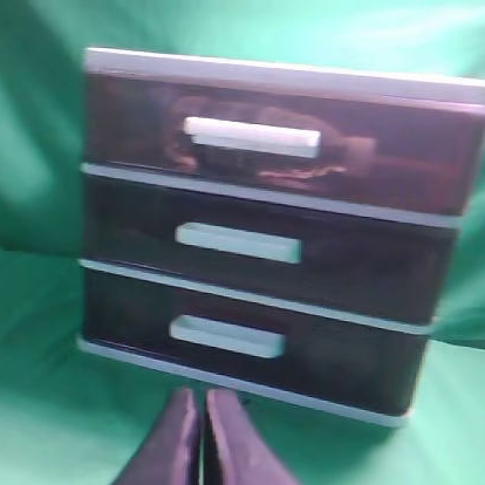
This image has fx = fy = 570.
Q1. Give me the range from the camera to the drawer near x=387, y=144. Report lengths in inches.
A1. 16.5 in

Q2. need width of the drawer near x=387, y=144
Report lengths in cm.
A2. 9.1 cm

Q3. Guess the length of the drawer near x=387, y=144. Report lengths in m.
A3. 0.306 m

